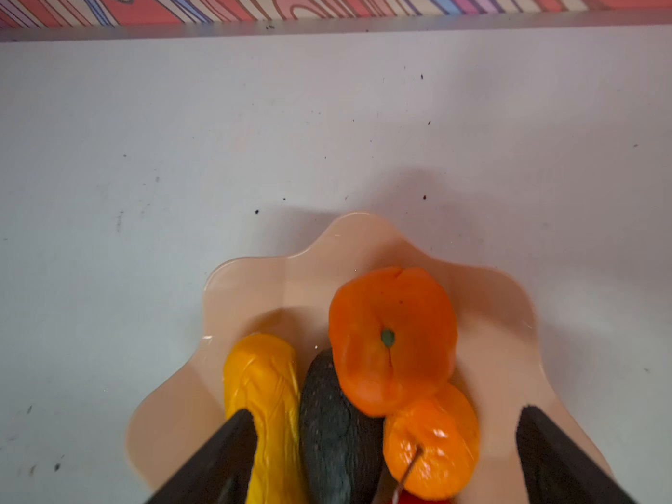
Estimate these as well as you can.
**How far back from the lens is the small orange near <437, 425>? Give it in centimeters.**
~17.7 cm

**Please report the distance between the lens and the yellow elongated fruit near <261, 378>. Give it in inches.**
~7.3 in

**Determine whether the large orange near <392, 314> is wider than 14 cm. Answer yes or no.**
No

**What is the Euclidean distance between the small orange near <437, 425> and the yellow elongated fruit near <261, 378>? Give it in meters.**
~0.102 m

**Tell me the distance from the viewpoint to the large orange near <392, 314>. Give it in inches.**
~6.1 in

